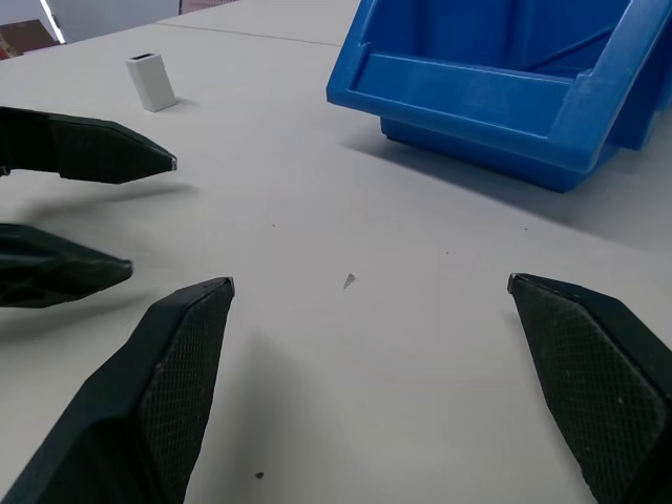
The actual distance between the point at (x=300, y=478) and the point at (x=544, y=129) is close to 12 cm.
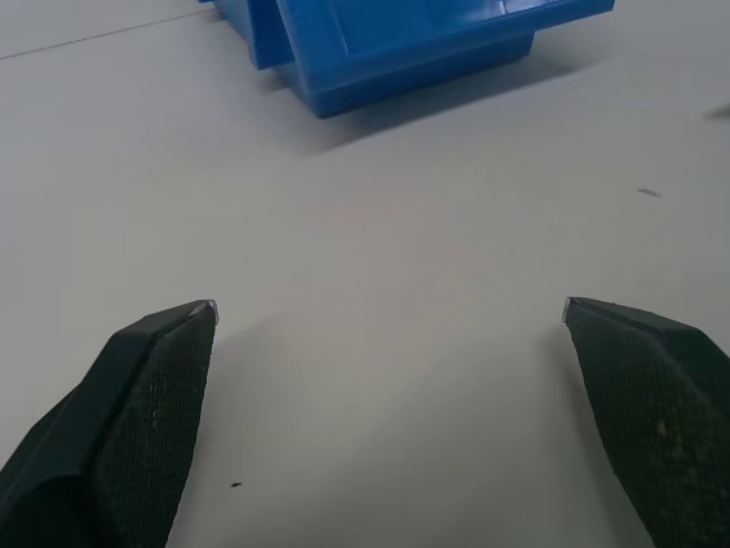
The actual distance between the point at (x=504, y=463) and the point at (x=300, y=379) is close to 4 cm.
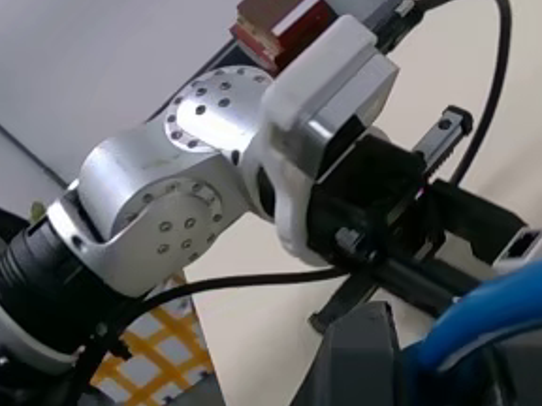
The actual distance between the point at (x=339, y=337) and the point at (x=452, y=126) is close to 24 cm.
